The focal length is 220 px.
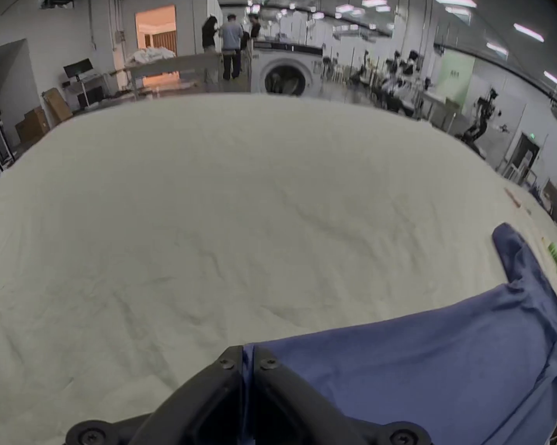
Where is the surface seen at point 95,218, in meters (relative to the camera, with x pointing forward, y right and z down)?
(0.207, -0.221, -0.013)

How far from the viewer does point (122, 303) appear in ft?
0.47

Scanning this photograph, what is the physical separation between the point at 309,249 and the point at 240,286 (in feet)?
0.26

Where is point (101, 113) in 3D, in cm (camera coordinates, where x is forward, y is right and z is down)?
(59.4, -64.3, -45.3)

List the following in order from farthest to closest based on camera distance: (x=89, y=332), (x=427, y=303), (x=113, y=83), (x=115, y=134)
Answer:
(x=113, y=83) > (x=115, y=134) > (x=427, y=303) > (x=89, y=332)

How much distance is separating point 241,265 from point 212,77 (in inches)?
223.87

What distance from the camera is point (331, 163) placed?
357mm

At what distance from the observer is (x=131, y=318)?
0.14 metres

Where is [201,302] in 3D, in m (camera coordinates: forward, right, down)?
(0.158, -0.061, 0.063)

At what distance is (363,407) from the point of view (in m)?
0.12

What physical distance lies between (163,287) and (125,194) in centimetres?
16.2

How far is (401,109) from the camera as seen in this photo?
12.872 ft

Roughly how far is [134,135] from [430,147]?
2.748 ft

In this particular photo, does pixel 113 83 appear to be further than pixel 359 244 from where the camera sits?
Yes

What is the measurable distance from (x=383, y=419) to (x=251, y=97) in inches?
32.43

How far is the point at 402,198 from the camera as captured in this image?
0.32m

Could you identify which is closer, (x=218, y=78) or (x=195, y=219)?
(x=195, y=219)

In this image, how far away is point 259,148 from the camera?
1.201 ft

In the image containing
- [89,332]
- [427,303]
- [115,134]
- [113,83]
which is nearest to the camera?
[89,332]

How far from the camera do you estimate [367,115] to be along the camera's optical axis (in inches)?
27.92

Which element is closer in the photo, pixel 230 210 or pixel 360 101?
pixel 230 210

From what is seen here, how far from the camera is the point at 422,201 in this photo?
0.33 m

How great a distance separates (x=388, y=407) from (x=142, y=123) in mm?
680
